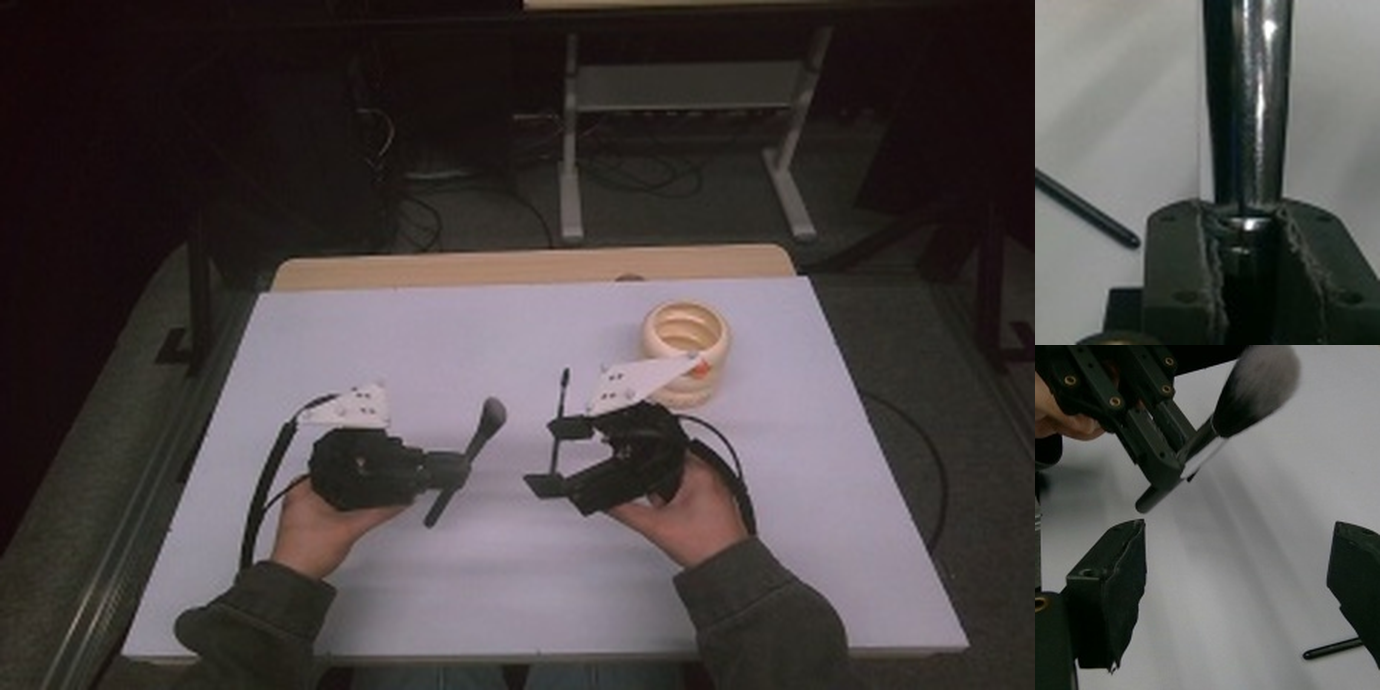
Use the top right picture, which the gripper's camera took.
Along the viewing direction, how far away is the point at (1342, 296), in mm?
about 75 millimetres
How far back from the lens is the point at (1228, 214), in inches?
about 3.4 inches
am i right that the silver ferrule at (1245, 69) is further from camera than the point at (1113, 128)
no
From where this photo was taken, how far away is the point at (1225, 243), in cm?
about 8.7 centimetres
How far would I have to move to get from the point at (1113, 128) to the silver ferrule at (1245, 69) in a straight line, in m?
about 0.212 metres
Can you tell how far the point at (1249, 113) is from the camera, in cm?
about 8.5 centimetres
